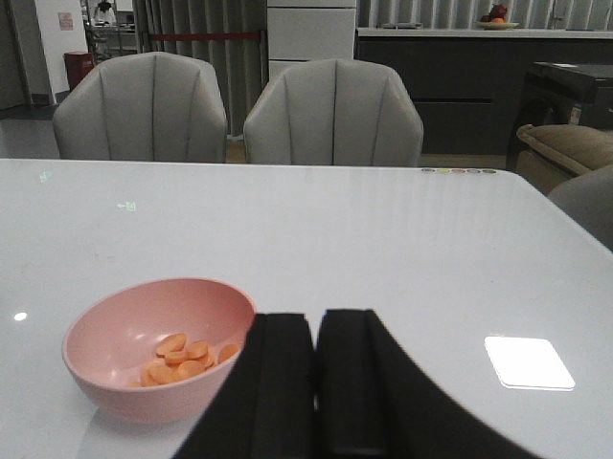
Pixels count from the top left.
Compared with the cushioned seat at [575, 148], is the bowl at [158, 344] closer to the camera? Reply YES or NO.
YES
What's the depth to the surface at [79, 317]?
35.6 cm
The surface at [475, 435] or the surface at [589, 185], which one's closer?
The surface at [475, 435]
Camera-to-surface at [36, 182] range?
82.5 cm
